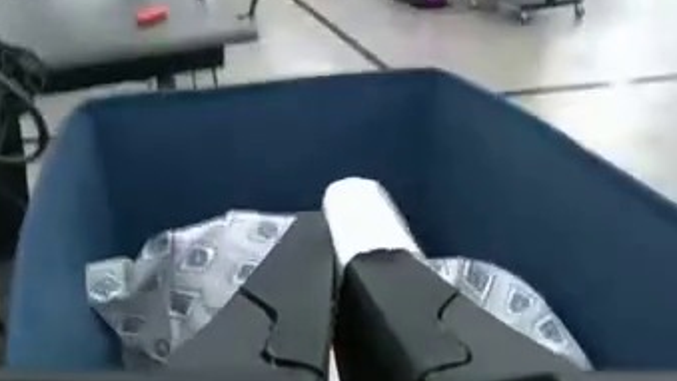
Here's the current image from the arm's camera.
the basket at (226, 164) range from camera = 44.0cm
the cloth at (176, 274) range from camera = 36.1cm
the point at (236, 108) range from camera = 42.8cm
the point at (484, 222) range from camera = 44.2cm
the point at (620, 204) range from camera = 34.5cm
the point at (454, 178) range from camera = 46.7cm
